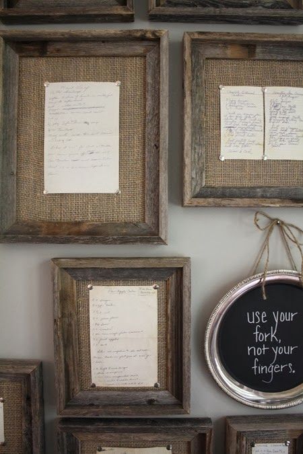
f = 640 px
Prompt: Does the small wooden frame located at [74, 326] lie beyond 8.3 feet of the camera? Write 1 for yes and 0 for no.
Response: 0

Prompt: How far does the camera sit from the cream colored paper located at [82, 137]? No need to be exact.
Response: Roughly 5 feet.

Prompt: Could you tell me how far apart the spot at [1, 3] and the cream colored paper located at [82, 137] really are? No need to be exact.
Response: Roughly 1 foot.

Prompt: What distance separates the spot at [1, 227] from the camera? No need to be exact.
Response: Roughly 5 feet.

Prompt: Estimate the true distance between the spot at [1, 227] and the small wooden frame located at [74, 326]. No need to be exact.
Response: Roughly 1 foot.

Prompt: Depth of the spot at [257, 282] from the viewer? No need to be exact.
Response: Roughly 5 feet.

